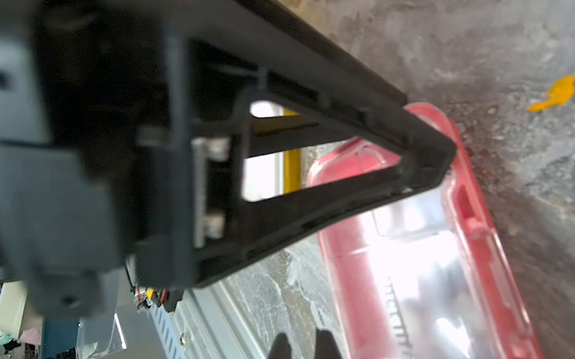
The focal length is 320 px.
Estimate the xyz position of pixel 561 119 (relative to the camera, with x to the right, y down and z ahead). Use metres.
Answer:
(0.082, -0.017, 0.090)

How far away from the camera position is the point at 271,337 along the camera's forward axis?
0.660 feet

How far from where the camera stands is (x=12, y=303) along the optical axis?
2.027 ft

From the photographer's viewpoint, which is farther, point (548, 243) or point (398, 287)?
point (398, 287)

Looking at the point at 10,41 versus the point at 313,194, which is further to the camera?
the point at 313,194

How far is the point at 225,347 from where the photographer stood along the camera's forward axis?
0.245 metres

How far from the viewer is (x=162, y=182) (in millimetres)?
68

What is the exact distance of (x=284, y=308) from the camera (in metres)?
0.192

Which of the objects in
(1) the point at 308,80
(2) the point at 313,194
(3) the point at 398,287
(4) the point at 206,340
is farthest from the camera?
(4) the point at 206,340

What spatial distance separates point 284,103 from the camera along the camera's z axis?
0.222 ft

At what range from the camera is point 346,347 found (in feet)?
0.484

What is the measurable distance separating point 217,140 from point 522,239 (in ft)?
0.324

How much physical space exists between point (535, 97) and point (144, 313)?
0.423 metres

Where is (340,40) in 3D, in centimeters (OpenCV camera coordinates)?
(2.7, -6.5, 15.6)

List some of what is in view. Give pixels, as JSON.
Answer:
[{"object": "pink pillbox", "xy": [436, 284]}]

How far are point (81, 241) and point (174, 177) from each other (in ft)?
0.064

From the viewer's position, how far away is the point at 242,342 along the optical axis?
0.228 meters

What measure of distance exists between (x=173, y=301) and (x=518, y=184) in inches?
11.25
